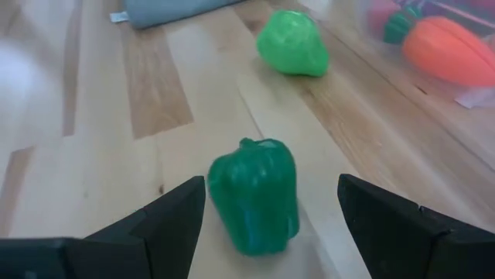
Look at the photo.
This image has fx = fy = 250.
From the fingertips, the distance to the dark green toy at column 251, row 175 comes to 0.4 in.
